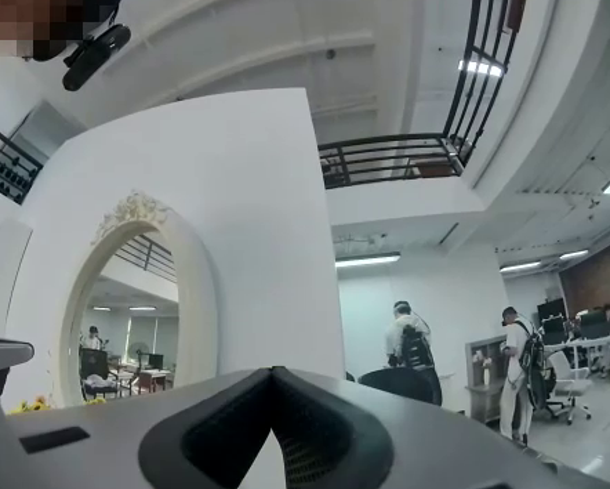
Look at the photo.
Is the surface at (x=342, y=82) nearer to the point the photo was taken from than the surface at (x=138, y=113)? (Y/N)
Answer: N.
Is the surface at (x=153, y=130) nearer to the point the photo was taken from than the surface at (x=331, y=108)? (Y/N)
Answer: Y.
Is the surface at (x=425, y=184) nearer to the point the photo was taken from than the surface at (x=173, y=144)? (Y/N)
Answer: N.
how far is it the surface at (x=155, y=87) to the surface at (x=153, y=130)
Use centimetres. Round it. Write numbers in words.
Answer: Four hundred twenty-seven centimetres.
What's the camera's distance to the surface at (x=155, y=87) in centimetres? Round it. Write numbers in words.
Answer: Three hundred seven centimetres.
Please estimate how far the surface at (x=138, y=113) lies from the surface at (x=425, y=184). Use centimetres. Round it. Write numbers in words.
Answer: Two hundred fifty-four centimetres.
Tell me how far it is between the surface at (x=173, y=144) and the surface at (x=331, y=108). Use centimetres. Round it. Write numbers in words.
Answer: Four hundred fifty-three centimetres.
